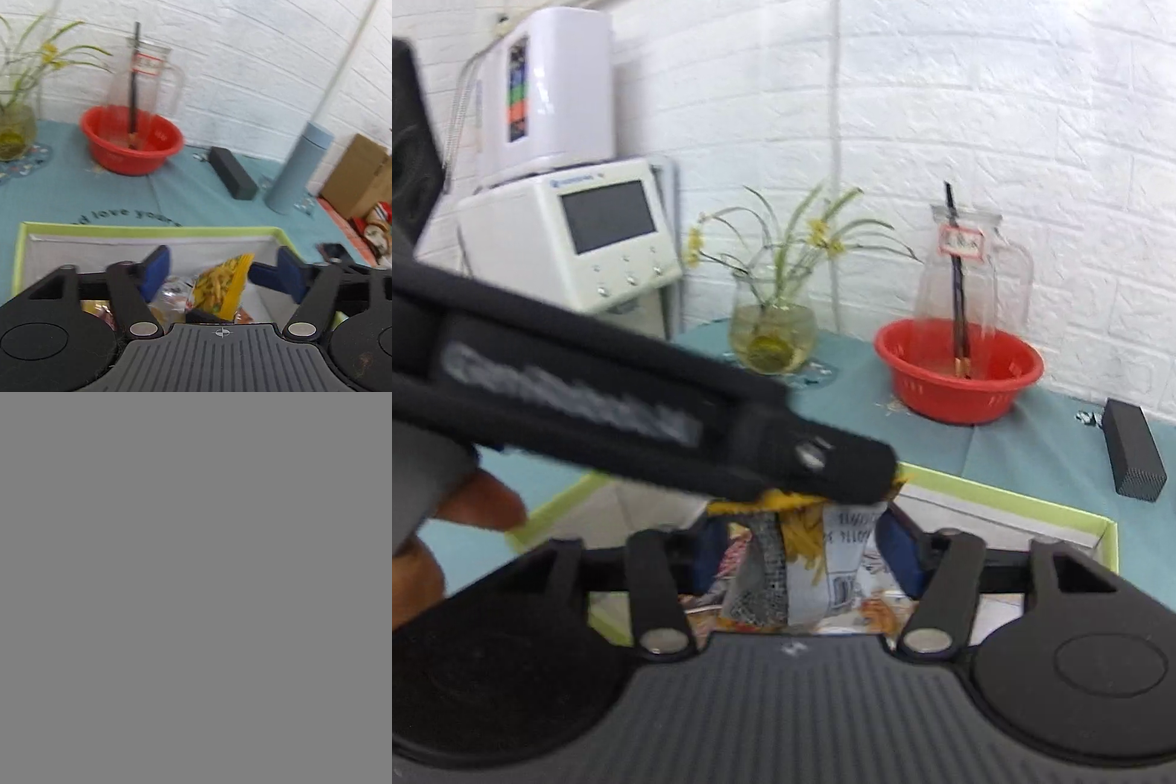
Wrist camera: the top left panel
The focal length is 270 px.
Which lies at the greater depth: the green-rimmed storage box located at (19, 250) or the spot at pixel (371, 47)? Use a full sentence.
Of the green-rimmed storage box located at (19, 250) and the spot at pixel (371, 47), the more remote from the camera is the spot at pixel (371, 47).

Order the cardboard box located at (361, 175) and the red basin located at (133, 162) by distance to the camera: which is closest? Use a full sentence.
Checking the cardboard box located at (361, 175) against the red basin located at (133, 162), the one with less depth is the red basin.

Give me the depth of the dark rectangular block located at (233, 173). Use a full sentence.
The dark rectangular block located at (233, 173) is at a depth of 53.0 centimeters.

